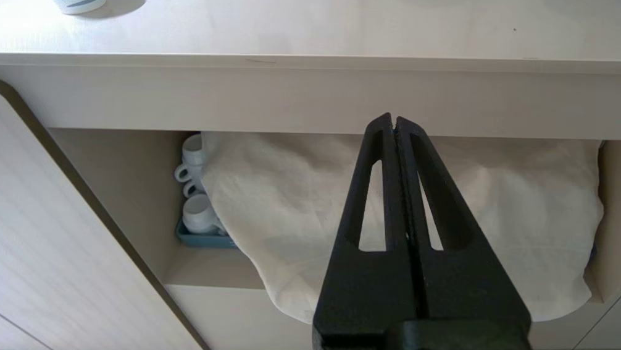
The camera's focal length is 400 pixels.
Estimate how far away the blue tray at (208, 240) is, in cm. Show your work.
Physical span ≈ 10.9 cm
Edges: (176, 229), (229, 248)
Span in pixels = √((229 − 176)² + (248 − 229)²) = 56 px
Depth = focal length × physical span / span in pixels = 400 × 10.9 / 56 = 77.9 cm
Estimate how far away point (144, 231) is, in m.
0.68
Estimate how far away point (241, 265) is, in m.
0.77
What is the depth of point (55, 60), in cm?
40.9
